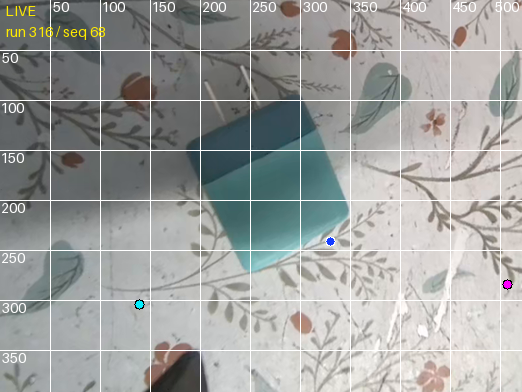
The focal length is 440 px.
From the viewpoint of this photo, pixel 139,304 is 0.186 m away.
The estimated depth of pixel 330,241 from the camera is 0.184 m.
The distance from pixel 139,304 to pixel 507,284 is 0.149 m.
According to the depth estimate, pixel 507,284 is 0.187 m from the camera.
